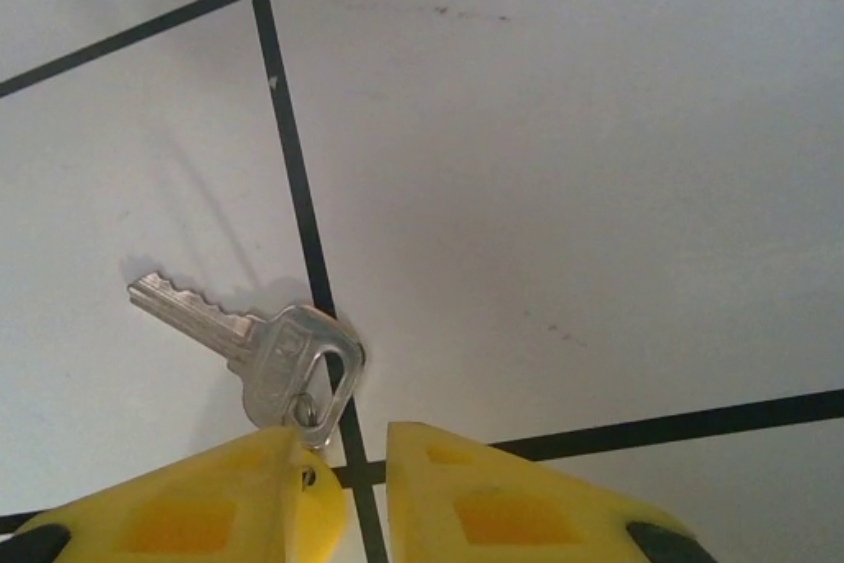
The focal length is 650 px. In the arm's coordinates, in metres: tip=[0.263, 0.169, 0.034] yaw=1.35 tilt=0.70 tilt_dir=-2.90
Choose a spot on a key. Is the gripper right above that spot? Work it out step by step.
Key: pixel (273, 352)
Where the gripper would land: (391, 429)
Gap right in the image ≈ -0.022 m
Gap up in the image ≈ 0.013 m
Image right, in the arm's axes = (cos(yaw), sin(yaw)) = (cos(1.35), sin(1.35)) = (0.219, 0.976)
Image up, in the arm's axes = (-sin(yaw), cos(yaw)) = (-0.976, 0.219)
Move = gap right * image right + gap up * image up = -0.022 * (0.219, 0.976) + 0.013 * (-0.976, 0.219) = (-0.018, -0.019) m
New position = tip + move = (0.263, 0.169) + (-0.018, -0.019) = (0.245, 0.150) m
Distance to move = sqrt((-0.018)^2 + (-0.019)^2) = 0.026 m
Lined up (within 0.02 m)? 0.026 >= 0.02, so no
